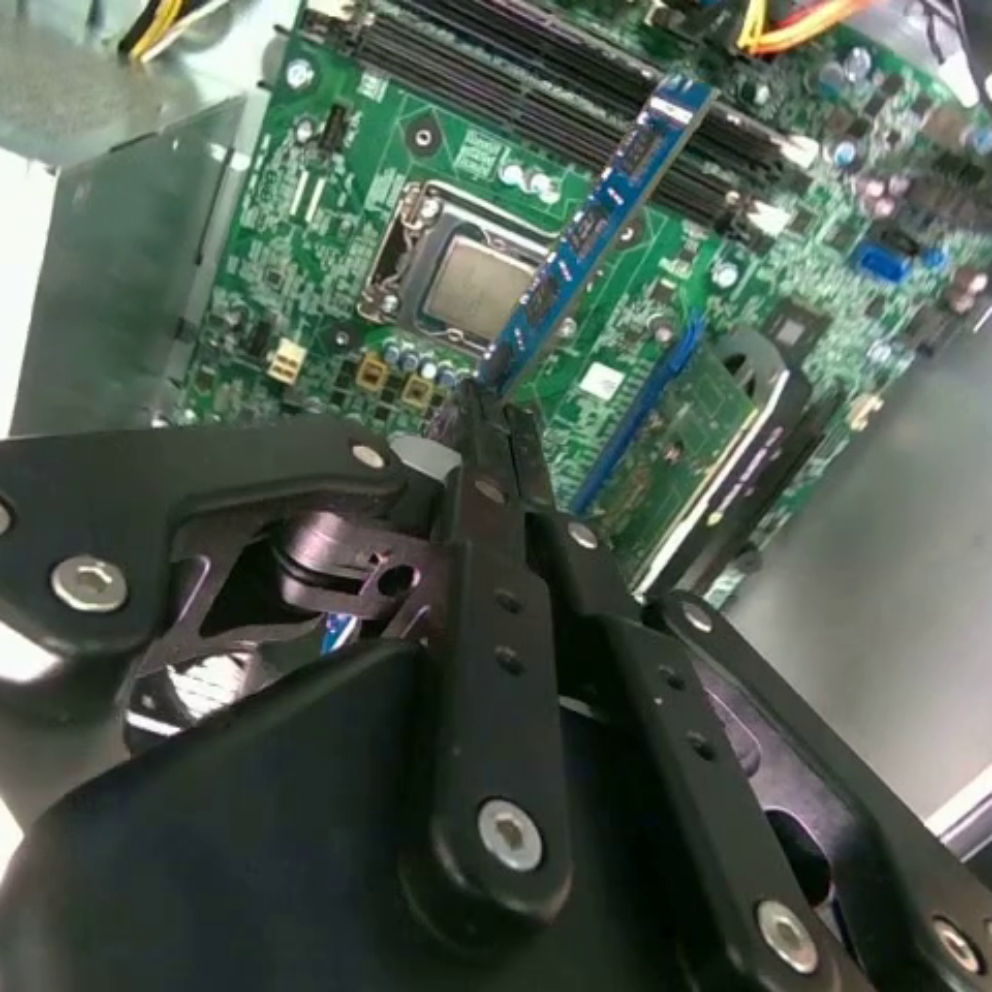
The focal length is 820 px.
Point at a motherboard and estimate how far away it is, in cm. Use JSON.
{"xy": [738, 335], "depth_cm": 26.4}
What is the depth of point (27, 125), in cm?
15.4
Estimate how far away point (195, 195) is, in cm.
25.1
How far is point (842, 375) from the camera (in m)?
0.298
